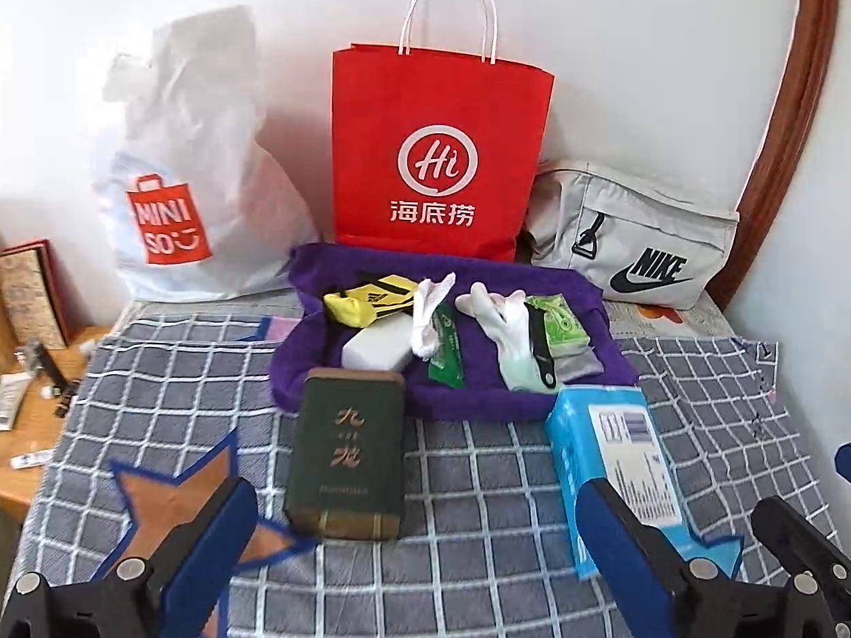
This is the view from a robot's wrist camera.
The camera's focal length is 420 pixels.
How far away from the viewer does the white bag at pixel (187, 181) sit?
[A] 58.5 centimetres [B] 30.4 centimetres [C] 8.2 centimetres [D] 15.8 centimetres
B
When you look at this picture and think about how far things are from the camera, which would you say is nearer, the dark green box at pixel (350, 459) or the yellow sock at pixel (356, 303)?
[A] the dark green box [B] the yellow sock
A
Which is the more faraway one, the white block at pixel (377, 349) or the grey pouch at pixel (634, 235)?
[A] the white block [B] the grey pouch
B
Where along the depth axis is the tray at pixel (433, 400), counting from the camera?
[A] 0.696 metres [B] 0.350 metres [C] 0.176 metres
B
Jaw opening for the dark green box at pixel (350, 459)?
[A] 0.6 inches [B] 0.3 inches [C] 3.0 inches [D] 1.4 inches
C
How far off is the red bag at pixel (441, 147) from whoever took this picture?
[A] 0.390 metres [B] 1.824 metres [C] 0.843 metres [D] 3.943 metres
A
